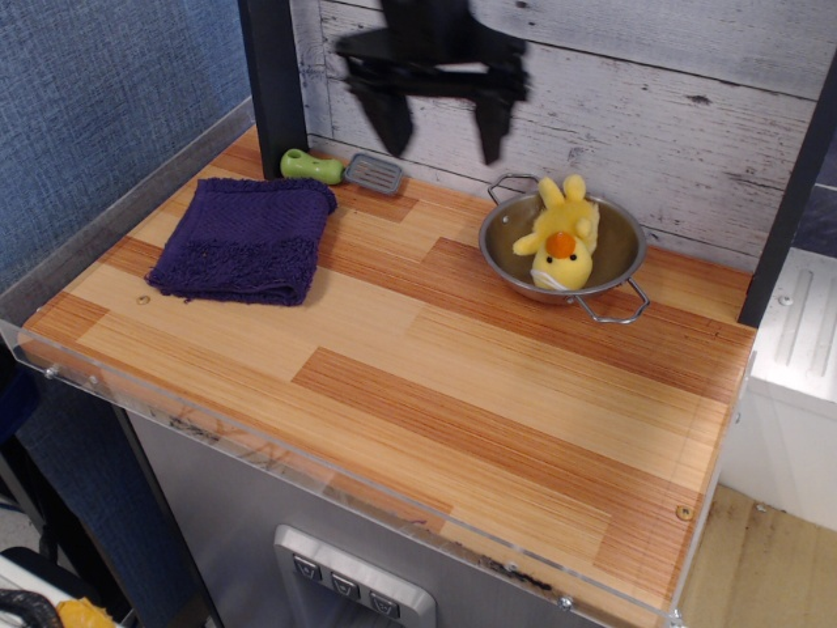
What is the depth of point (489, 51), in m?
0.38
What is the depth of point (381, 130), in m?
0.44
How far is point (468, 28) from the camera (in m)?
0.40
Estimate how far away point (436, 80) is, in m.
0.41
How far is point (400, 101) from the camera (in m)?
0.44
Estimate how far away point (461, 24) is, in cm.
39.6
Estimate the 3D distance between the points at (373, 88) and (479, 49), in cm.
6.1
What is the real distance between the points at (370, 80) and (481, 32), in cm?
6.2
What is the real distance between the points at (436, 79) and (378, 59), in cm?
3.1
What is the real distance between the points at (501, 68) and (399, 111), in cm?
7.3
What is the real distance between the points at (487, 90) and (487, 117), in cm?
1.5
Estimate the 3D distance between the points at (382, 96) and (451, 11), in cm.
5.9
